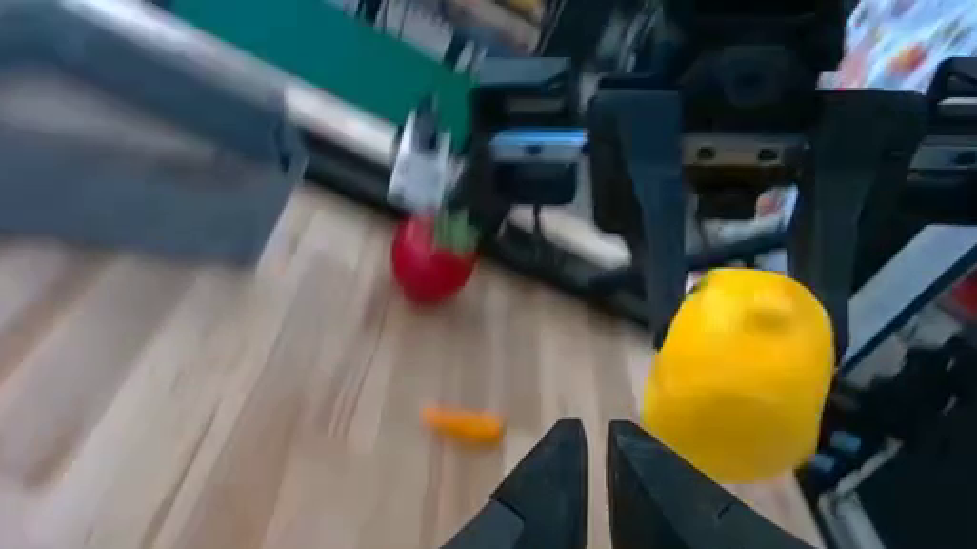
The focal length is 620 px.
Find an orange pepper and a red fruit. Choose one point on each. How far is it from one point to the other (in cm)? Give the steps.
Orange pepper: pixel (471, 426), depth ≈ 41.1 cm
Red fruit: pixel (433, 271), depth ≈ 46.7 cm
Gap across the image ≈ 11.5 cm
Depth gap = 46.7 - 41.1 = 5.6 cm
Total distance = sqrt(gap across the image^2 + depth gap^2) = sqrt(11.5^2 + 5.6^2) = 12.8 cm
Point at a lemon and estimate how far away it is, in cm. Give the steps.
Pixel: (741, 368)
Edges: (656, 356), (825, 395)
Size in pixels = sqrt((825 - 656)^2 + (395 - 356)^2) = 173 px
Actual size ≈ 4.3 cm
Depth = focal length * actual size / size in pixels = 620 * 4.3 / 173 = 15.4 cm
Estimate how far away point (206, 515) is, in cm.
29.3
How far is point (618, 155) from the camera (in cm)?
19.8
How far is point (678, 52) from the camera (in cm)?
20.4
